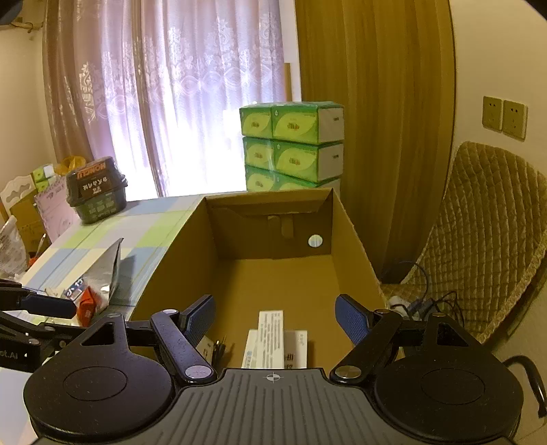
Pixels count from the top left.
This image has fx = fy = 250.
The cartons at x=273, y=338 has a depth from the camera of 243mm.
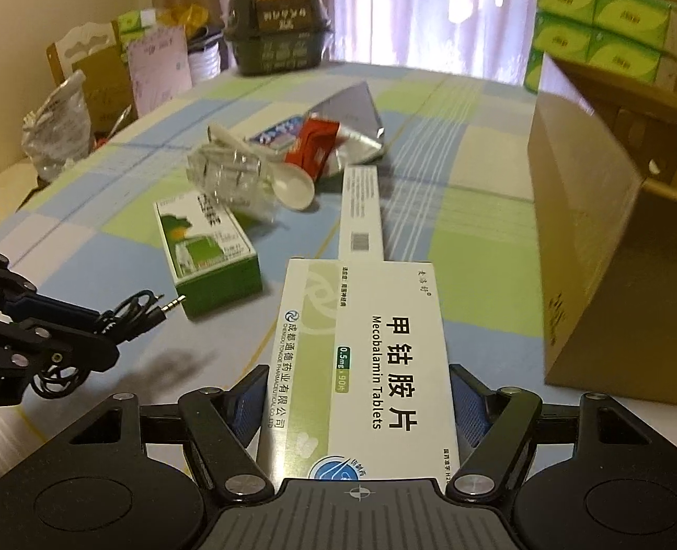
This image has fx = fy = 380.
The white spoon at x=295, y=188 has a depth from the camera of 333mm.
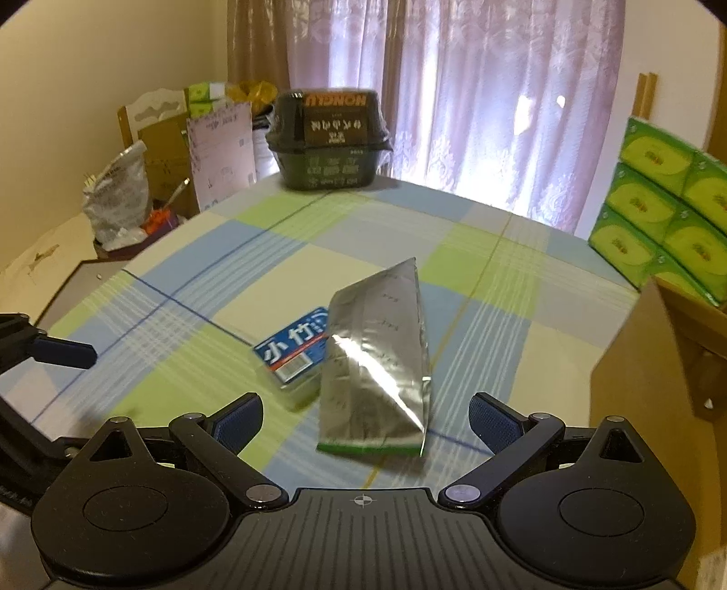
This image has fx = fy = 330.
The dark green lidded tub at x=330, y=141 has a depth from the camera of 484mm.
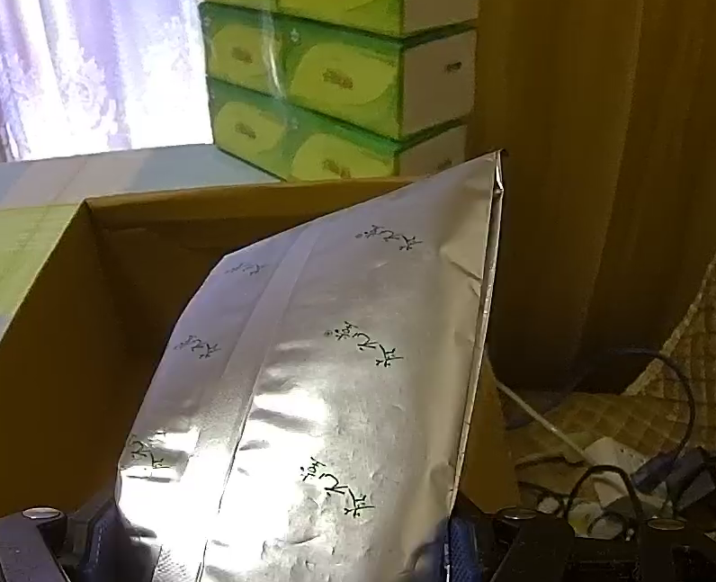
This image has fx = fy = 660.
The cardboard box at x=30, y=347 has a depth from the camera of 302mm.
